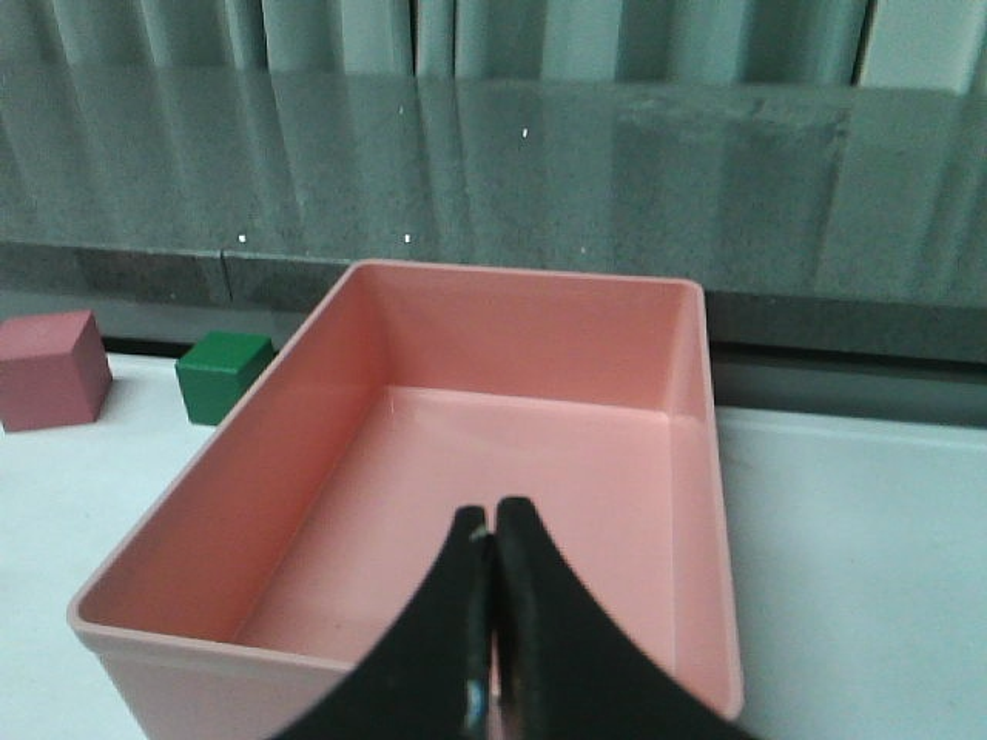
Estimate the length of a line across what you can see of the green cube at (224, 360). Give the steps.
Real span ≈ 6.7 cm
Opposite edges: (185, 407), (247, 334)
Span in pixels = √((247 - 185)² + (407 - 334)²) = 96 px
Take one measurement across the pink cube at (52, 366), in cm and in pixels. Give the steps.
Real span ≈ 8.1 cm
Opposite edges: (47, 315), (58, 424)
Span in pixels = √((58 - 47)² + (424 - 315)²) = 110 px
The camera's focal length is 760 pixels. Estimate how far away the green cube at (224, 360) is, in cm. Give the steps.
Depth = focal length · real span / span in pixels = 760 · 6.7 / 96 = 53.0 cm
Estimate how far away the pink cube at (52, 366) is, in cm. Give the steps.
Depth = focal length · real span / span in pixels = 760 · 8.1 / 110 = 56.0 cm
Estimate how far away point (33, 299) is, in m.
0.624
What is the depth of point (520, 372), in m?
0.555
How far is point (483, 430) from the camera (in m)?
0.534
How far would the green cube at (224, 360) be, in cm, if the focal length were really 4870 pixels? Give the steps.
Depth = focal length · real span / span in pixels = 4870 · 6.7 / 96 = 339.9 cm
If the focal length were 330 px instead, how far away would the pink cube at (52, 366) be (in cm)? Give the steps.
Depth = focal length · real span / span in pixels = 330 · 8.1 / 110 = 24.3 cm
